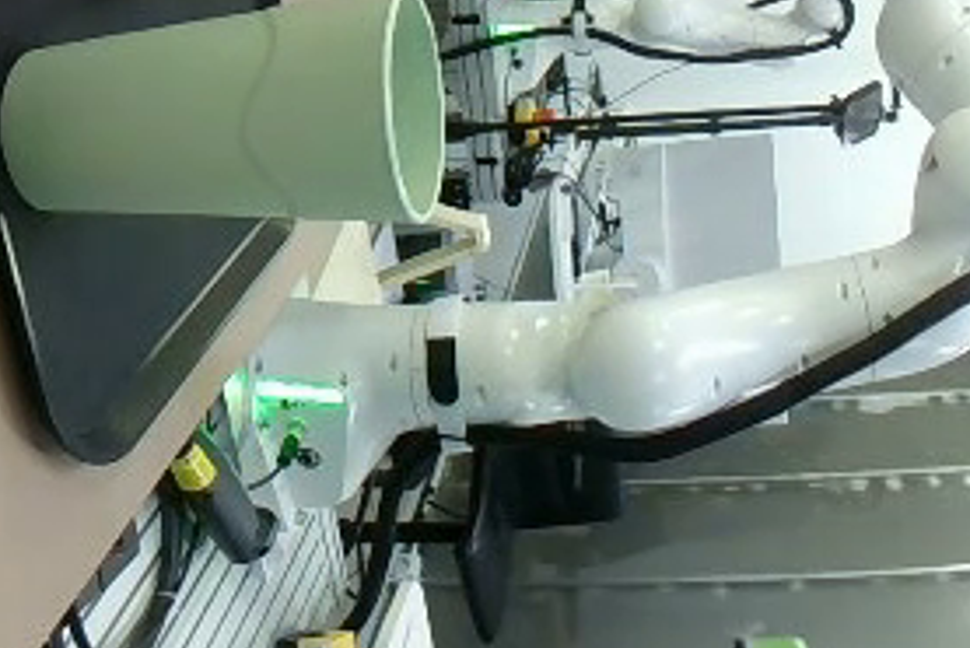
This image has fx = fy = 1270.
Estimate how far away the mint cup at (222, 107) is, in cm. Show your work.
True size: about 7.0 cm
Edge pixels: (222, 19), (222, 215)
Size in pixels = 215 - 19 = 196 px
Distance from the camera = focal length * true size / size in pixels = 1270 * 7.0 / 196 = 45.4 cm
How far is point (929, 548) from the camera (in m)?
4.030
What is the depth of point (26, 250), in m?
0.493
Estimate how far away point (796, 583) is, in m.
4.008
